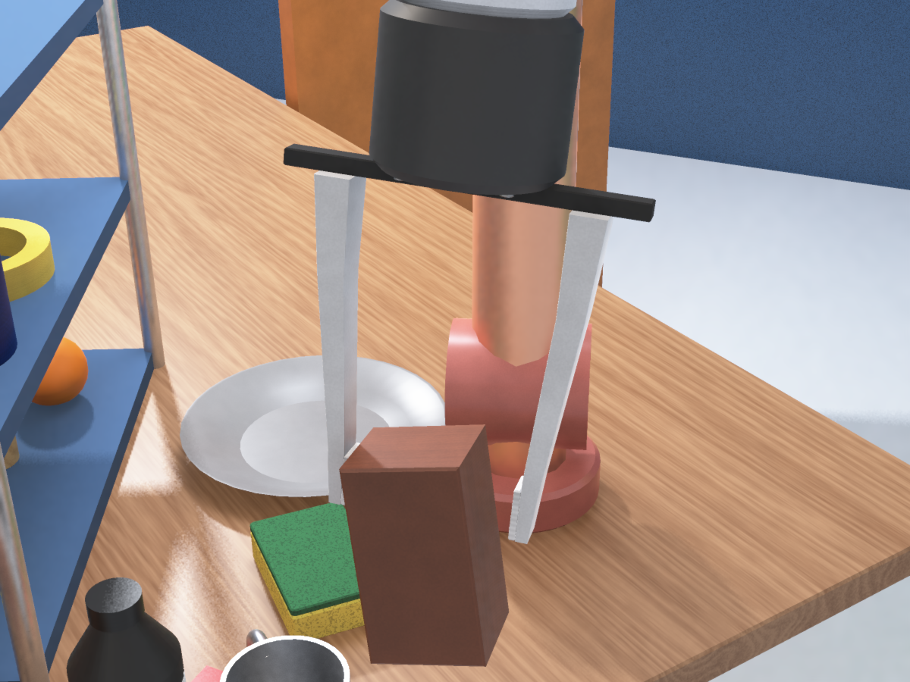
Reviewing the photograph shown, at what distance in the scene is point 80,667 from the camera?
0.715 m

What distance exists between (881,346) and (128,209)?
6.429ft

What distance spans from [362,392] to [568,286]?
761 mm

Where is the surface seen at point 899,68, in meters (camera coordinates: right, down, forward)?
(1.125, -0.689, 3.347)

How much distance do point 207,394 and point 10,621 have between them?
0.362 meters

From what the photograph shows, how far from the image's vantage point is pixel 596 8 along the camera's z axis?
6.985 feet

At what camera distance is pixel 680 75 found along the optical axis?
3.601m

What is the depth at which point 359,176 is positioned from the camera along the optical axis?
0.434 metres

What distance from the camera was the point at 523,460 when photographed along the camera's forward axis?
997mm

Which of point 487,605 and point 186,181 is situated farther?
point 186,181

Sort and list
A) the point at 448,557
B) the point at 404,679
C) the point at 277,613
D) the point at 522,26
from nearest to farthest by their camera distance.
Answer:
the point at 522,26
the point at 448,557
the point at 404,679
the point at 277,613

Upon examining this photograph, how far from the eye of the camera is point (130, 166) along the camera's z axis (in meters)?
1.137

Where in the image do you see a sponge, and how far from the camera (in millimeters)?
(309, 570), 916 millimeters

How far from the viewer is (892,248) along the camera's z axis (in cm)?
314.9

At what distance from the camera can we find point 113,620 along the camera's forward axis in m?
0.703

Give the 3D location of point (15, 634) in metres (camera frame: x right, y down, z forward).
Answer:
(-0.270, 0.181, 0.814)

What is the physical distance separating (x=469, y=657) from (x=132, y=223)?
786 mm

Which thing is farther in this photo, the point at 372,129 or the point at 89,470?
the point at 89,470
